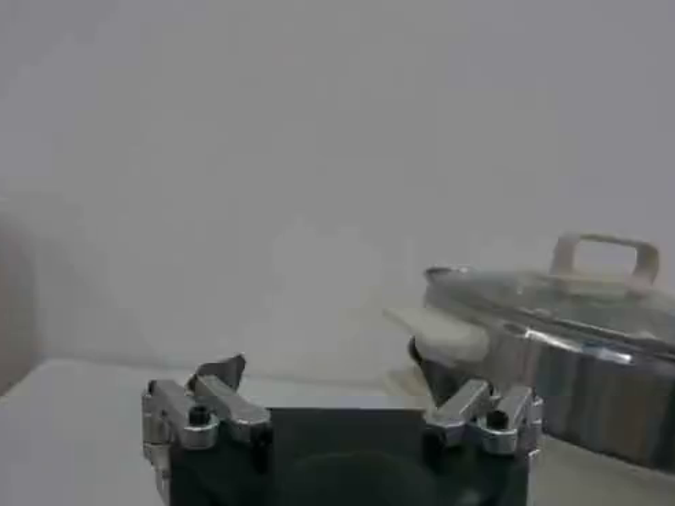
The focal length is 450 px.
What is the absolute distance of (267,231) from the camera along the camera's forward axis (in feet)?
2.103

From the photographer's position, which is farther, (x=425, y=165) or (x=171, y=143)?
(x=425, y=165)

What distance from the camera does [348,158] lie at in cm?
64.0

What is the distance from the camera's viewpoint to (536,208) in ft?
2.305

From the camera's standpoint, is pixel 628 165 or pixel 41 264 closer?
pixel 41 264

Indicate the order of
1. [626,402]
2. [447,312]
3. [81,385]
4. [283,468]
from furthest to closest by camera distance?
[81,385] → [447,312] → [626,402] → [283,468]

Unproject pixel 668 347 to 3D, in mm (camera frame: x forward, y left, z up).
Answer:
(262, -185, -53)

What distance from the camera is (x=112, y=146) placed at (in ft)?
1.923

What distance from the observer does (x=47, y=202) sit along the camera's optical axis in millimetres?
586

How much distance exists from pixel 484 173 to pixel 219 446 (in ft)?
2.077

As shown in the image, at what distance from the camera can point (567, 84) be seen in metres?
0.673

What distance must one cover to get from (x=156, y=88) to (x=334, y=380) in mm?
485

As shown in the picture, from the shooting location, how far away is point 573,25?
65.9cm

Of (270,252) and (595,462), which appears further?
(270,252)

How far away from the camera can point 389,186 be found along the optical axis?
658 millimetres

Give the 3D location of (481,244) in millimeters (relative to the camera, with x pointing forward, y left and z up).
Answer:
(699, -217, 14)

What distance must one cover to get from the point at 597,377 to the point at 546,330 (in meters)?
0.037

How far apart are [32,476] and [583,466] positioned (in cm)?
43.0

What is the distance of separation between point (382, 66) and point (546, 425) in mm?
499

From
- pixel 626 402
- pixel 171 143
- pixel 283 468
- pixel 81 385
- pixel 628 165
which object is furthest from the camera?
pixel 628 165

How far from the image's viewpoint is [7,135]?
0.562 metres

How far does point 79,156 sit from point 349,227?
0.380 m

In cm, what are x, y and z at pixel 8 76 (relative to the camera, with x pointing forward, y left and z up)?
(55.0, 41.8, 22.5)
